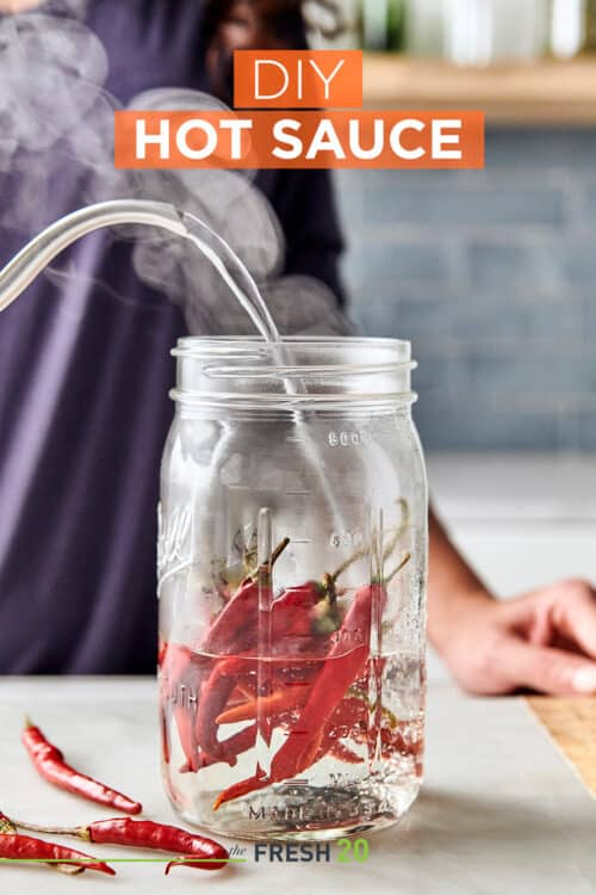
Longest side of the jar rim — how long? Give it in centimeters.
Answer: 8.4 centimetres.
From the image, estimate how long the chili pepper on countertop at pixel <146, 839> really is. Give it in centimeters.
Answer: 7.4 centimetres.
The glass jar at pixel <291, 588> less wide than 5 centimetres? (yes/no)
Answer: No.
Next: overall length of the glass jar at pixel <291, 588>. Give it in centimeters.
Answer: 17.7 centimetres.
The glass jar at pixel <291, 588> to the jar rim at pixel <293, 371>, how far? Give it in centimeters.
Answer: 7.6 centimetres.
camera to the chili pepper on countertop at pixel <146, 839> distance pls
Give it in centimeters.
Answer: 68.5 centimetres.
